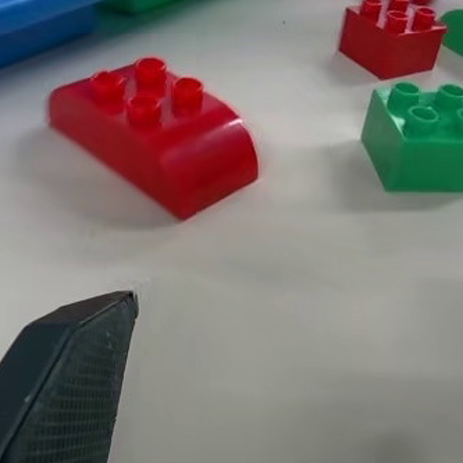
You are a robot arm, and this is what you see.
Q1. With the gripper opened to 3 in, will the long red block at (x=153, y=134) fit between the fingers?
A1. yes

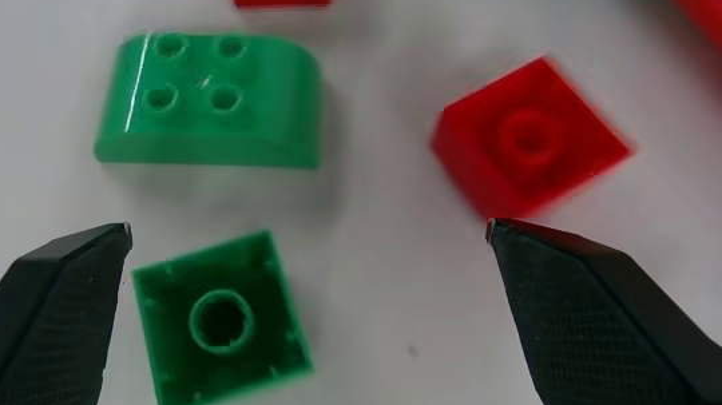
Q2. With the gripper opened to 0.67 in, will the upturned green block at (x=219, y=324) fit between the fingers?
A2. no

